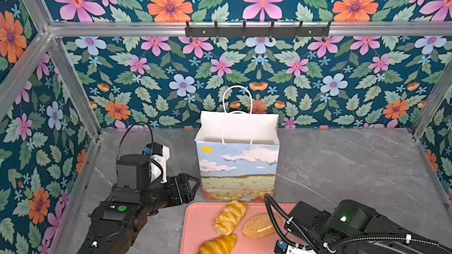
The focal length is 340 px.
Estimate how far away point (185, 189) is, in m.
0.748
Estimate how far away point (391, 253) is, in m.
0.498
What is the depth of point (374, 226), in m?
0.526
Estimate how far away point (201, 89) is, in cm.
113.2
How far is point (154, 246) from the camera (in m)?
0.958
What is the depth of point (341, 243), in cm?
53.0
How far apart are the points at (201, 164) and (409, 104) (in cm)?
77.7
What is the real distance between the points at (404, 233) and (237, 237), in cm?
53.0
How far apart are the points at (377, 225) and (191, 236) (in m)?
0.569
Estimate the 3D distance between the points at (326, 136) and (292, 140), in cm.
13.5
